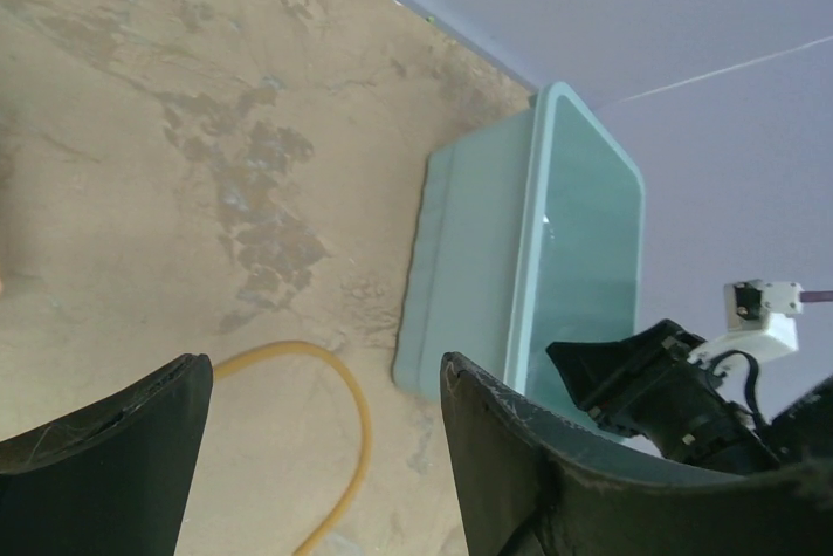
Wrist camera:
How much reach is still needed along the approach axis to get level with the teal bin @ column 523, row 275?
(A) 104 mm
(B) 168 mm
B
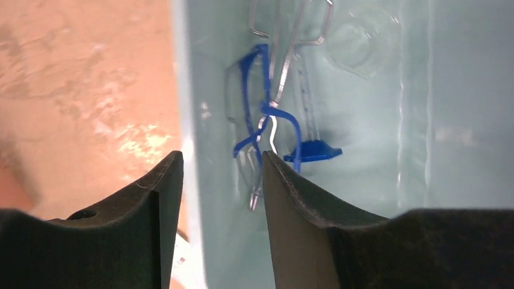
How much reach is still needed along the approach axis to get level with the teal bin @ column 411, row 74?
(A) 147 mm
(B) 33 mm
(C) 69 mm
A
